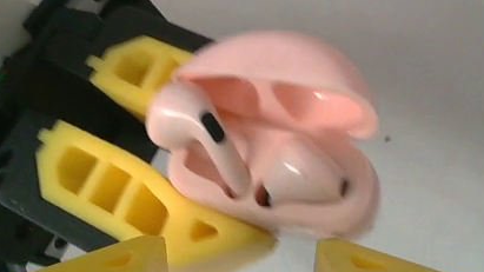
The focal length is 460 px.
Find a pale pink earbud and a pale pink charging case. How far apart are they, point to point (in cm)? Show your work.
Pale pink earbud: pixel (183, 117), depth ≈ 10.0 cm
Pale pink charging case: pixel (277, 86), depth ≈ 9.6 cm
Gap across the image ≈ 2.1 cm
Depth gap = 10.0 - 9.6 = 0.4 cm
Distance = sqrt(gap across the image^2 + depth gap^2) = sqrt(2.1^2 + 0.4^2) = 2.1 cm
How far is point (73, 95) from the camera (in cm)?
14.6
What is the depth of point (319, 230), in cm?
9.4
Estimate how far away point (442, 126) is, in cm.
28.5
